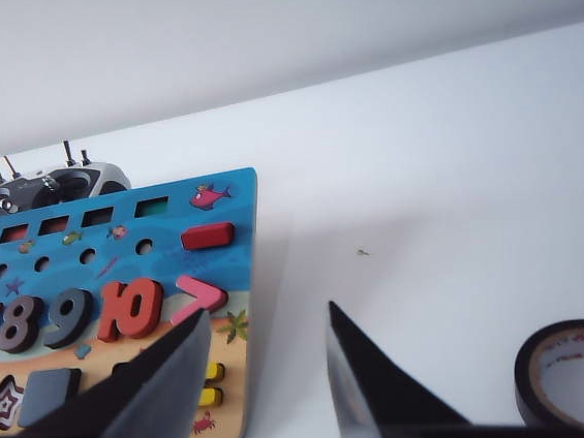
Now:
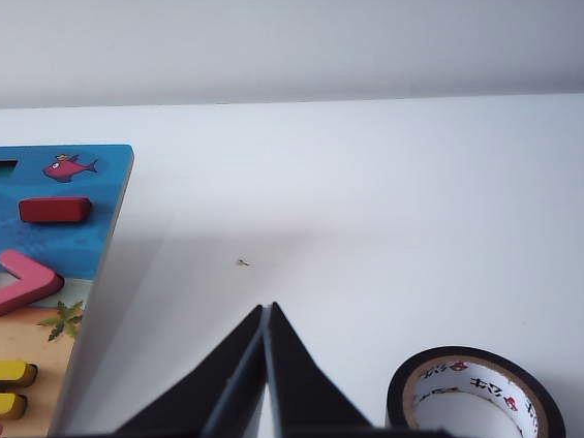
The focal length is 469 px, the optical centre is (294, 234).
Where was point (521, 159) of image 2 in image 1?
out of view
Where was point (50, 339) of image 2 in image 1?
[228, 342]
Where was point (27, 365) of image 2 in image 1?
[217, 365]
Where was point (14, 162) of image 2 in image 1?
[166, 198]
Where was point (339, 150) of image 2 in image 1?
[436, 118]
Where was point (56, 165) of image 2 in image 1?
[198, 196]
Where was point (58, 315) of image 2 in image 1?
[230, 323]
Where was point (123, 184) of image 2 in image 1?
[254, 204]
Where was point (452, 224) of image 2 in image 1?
[564, 184]
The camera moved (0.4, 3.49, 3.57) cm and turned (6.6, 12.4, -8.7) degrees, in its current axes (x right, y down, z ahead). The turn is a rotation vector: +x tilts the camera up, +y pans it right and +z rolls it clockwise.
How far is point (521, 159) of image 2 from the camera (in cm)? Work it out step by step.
Same point in image 1: out of view, so can't triangulate
Depth by eye ≈ 39.6 cm
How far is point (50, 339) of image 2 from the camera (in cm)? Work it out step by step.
Same point in image 1: (228, 342)
Lens distortion: small
Corrected for the turn = (228, 342) rotated by (-6.6, -12.4, 8.7) degrees = (94, 389)
Parallax in y = 389 - 339 = 50 px
Pixels from centre = 389 - 234 = 155 px
Depth = (focal length * move down - pixels from centre * move ahead) / parallax = (469 * 3.49 - 155 * 3.57) / 50 = (1636.81 - 553.35) / 50 = 1083.46 / 50 = 21.7 cm
